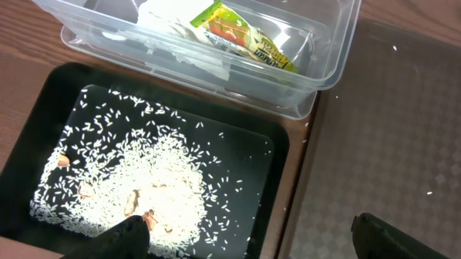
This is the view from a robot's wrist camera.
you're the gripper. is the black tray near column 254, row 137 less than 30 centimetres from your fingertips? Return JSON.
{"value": true}
